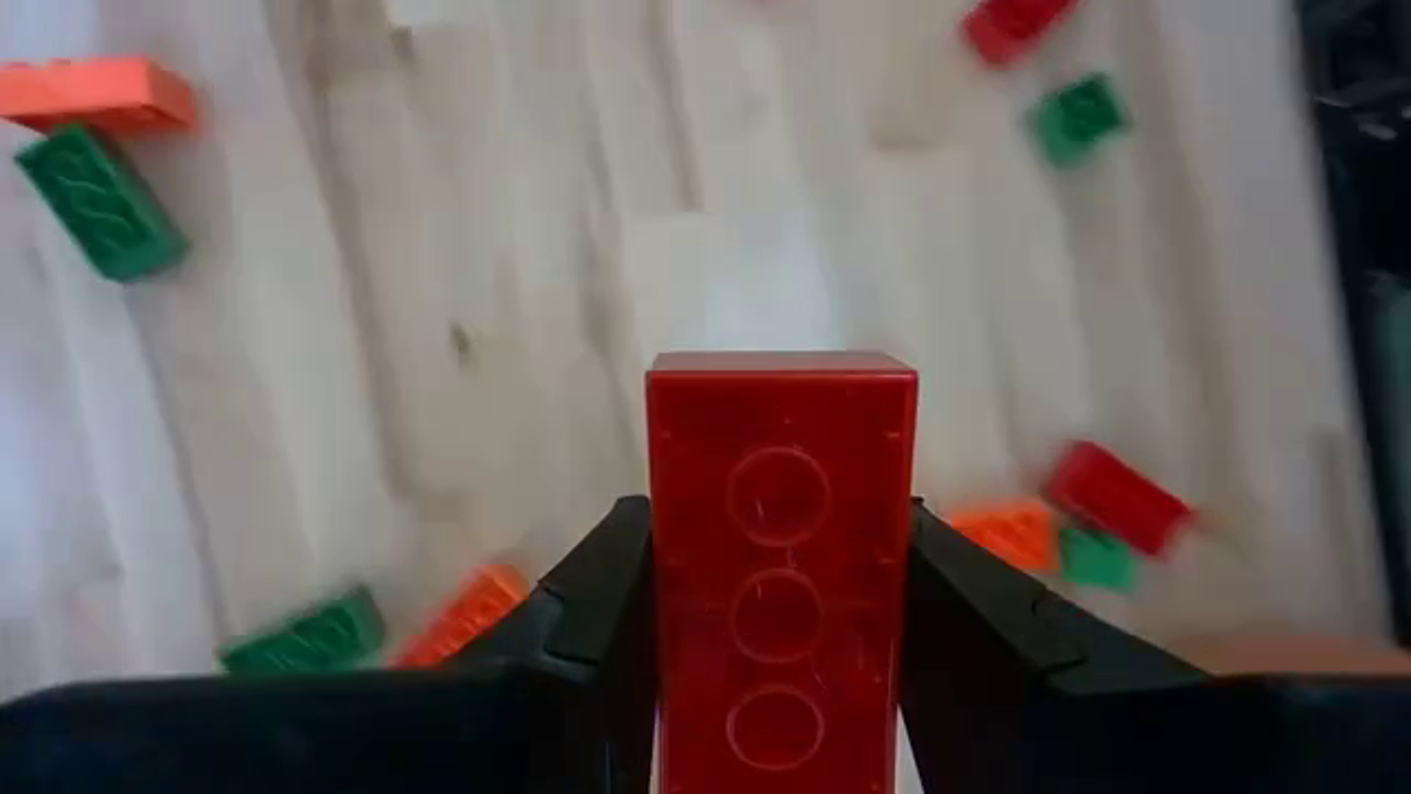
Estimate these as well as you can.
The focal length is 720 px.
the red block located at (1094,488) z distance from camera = 342 mm
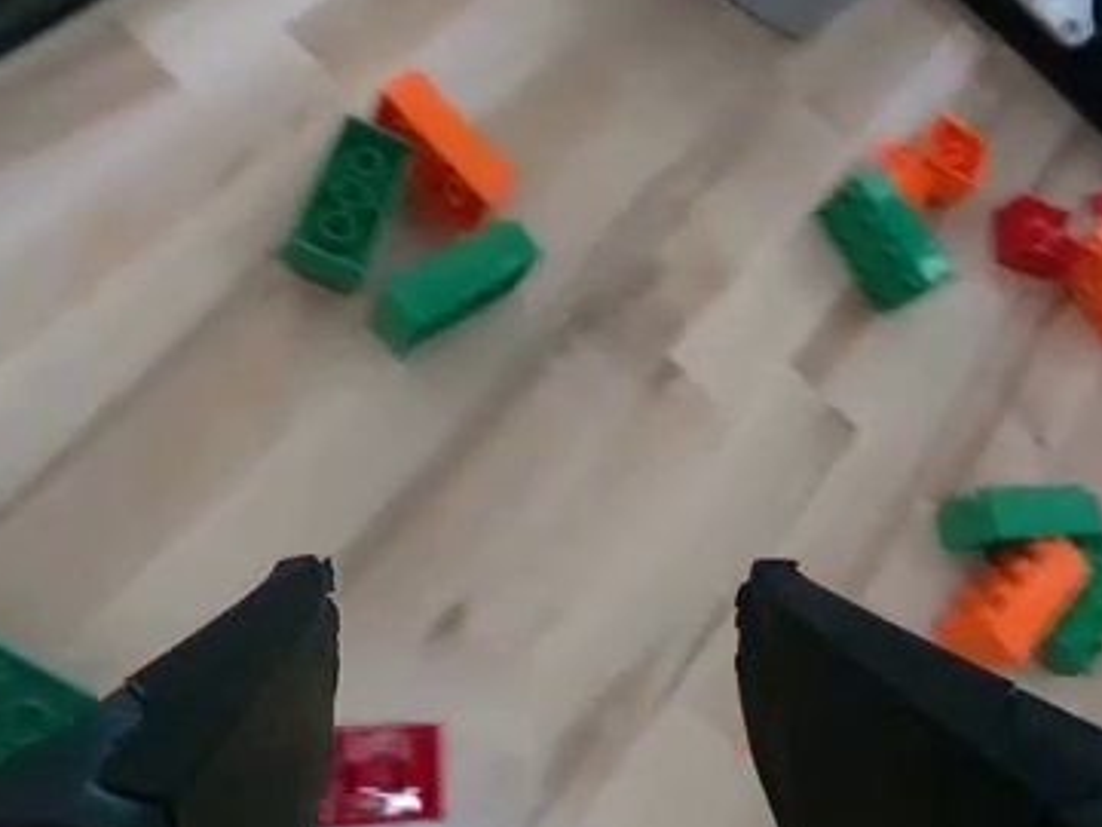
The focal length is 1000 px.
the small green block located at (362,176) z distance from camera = 392 mm
